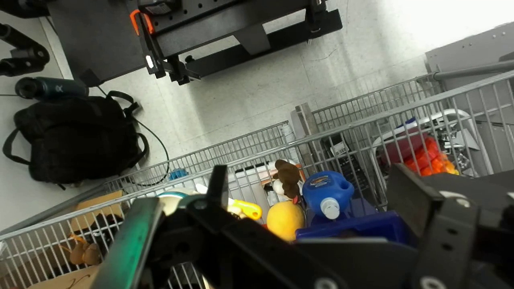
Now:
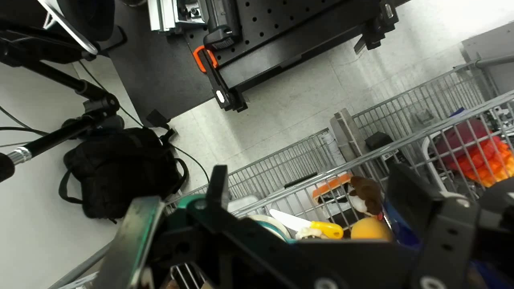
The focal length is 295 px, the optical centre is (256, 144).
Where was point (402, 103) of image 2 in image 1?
[361, 105]
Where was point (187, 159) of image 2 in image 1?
[149, 136]
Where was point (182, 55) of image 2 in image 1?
[122, 17]
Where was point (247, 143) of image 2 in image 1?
[210, 127]
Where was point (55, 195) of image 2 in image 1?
[0, 152]
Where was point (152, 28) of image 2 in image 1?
out of view
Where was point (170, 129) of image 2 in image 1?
[134, 102]
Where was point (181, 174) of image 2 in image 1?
[141, 149]
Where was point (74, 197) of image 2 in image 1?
[20, 157]
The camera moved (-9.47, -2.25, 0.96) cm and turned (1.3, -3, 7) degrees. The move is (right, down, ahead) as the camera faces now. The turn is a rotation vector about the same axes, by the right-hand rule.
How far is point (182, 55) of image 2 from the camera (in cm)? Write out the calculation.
In image 1: (122, 17)
Lens distortion: small
Without the rotation = (122, 17) rotated by (-1.3, 3, -7) degrees = (128, 43)
Parallax in x = 128 - 182 = -54 px
Pixels from centre = 128 - 256 = -128 px
Depth = (focal length * move right - pixels from centre * move ahead) / parallax = (295 * (-9.47) - (-128) * 0.96) / (-54) = (-2793.65 - (-122.88)) / (-54) = -2670.77 / (-54) = 49.5 cm
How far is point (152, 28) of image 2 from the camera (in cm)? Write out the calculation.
In image 1: out of view, so can't triangulate
Estimated depth: about 44.1 cm
